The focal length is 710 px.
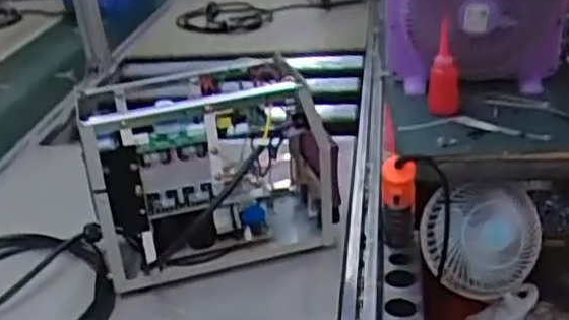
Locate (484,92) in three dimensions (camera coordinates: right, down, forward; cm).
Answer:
(34.4, -11.5, 123.3)

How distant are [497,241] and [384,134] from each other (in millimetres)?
273

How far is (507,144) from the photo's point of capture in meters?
1.102

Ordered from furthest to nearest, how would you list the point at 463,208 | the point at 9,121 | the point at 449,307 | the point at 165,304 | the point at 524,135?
the point at 9,121 > the point at 449,307 > the point at 463,208 > the point at 524,135 > the point at 165,304

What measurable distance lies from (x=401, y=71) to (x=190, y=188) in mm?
719

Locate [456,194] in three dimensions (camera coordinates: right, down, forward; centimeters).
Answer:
(28.8, 5.8, 119.2)

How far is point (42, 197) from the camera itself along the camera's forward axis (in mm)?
1428

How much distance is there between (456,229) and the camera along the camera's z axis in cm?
121.1

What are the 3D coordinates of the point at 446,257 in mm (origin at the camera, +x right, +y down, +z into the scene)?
(275, 166, 1207)

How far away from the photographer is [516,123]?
1.181 meters

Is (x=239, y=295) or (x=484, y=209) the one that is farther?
(x=484, y=209)

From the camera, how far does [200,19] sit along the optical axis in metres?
2.140

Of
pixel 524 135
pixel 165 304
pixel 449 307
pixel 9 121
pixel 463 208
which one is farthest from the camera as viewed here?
pixel 9 121

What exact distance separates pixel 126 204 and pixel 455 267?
23.36 inches

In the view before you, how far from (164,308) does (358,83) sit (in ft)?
2.705

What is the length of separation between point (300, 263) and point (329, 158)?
0.145m

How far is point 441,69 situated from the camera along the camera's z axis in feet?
3.843

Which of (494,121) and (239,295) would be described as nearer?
(239,295)

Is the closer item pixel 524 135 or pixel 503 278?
pixel 524 135

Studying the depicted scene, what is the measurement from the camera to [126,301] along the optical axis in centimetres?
89.0

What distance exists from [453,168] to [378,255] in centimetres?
23.3

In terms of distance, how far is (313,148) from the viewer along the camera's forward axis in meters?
1.006

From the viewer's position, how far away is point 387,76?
4.699ft
